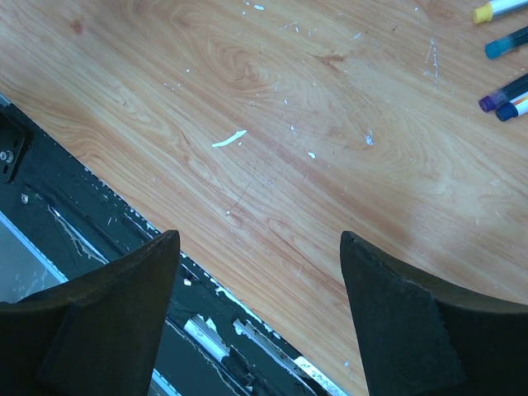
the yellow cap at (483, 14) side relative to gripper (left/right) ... Right
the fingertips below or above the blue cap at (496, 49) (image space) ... Below
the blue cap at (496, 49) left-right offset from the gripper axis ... 15cm right
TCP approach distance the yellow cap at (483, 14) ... 13cm
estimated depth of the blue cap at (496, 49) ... 19cm
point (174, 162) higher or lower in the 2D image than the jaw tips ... Higher
